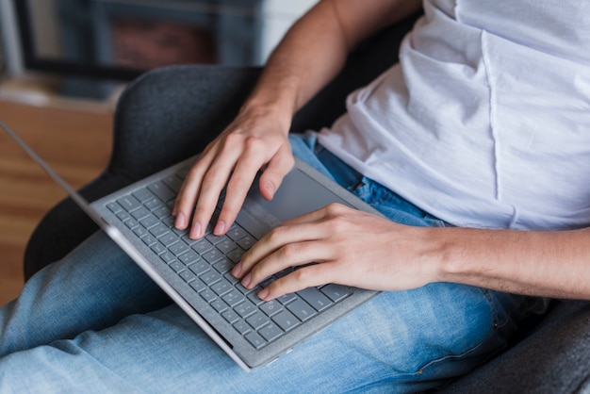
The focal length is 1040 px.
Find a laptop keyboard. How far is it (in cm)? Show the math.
Position in the image: (218, 266)
Edges: (120, 198), (299, 324)
Span in pixels = sqrt((299 - 120)**2 + (324 - 198)**2) = 219 px
Physical span ~ 20.0 cm
Distance from the camera = focal length * physical span / span in pixels = 1040 * 20.0 / 219 = 95.0 cm
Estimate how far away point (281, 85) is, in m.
1.16
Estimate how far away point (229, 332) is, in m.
0.89
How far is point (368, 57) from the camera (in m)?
1.28
